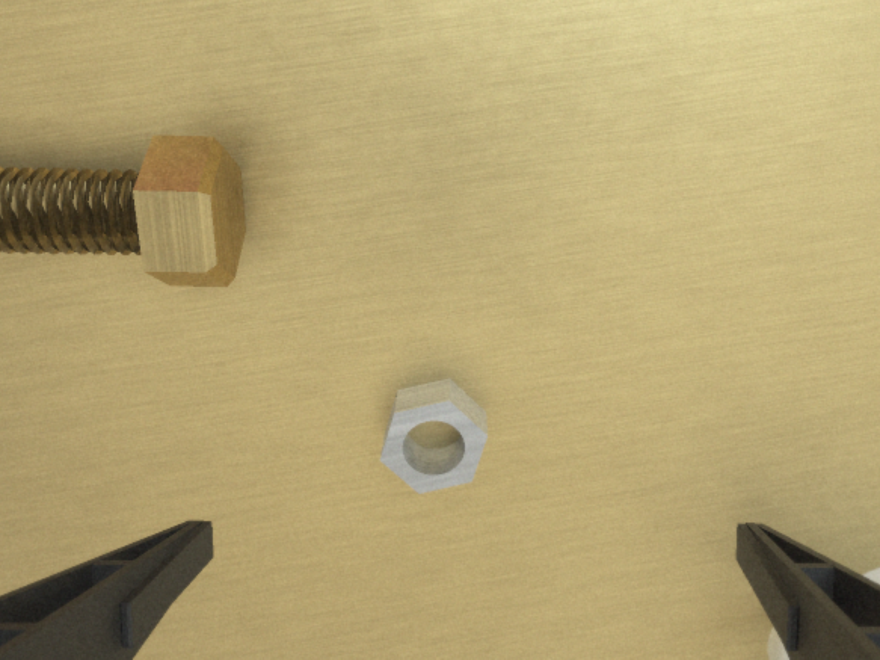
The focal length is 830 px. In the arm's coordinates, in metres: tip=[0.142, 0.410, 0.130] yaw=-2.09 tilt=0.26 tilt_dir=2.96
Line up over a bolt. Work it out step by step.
Bolt: pixel (86, 210)
Going straight down, the gripper lands at: (468, 337)
Gap right in the picture ≈ -0.083 m
Gap up in the picture ≈ 0.044 m
Picture right, in the arm's axes = (cos(yaw), sin(yaw)) = (cos(-2.09), sin(-2.09)) = (-0.496, -0.868)
Picture up, in the arm's axes = (-sin(yaw), cos(yaw)) = (0.868, -0.496)
Move = gap right * picture right + gap up * picture up = -0.083 * (-0.496, -0.868) + 0.044 * (0.868, -0.496) = (0.079, 0.050) m
Target = tip + move = (0.142, 0.410) + (0.079, 0.050) = (0.221, 0.460) m
Distance to move = sqrt(0.079^2 + 0.050^2) = 0.093 m
Lined up before the move (within 0.02 m)? 0.093 >= 0.02, so no
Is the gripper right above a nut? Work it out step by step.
Nut: pixel (433, 461)
Going straight down, the gripper lands at: (468, 337)
Gap right in the picture ≈ -0.011 m
Gap up in the picture ≈ -0.034 m
Picture right, in the arm's axes = (cos(yaw), sin(yaw)) = (cos(-2.09), sin(-2.09)) = (-0.496, -0.868)
Picture up, in the arm's axes = (-sin(yaw), cos(yaw)) = (0.868, -0.496)
Move = gap right * picture right + gap up * picture up = -0.011 * (-0.496, -0.868) + (-0.034) * (0.868, -0.496) = (-0.024, 0.026) m
Target = tip + move = (0.142, 0.410) + (-0.024, 0.026) = (0.118, 0.436) m
Distance to move = sqrt((-0.024)^2 + 0.026^2) = 0.035 m
Lined up (within 0.02 m)? 0.035 >= 0.02, so no
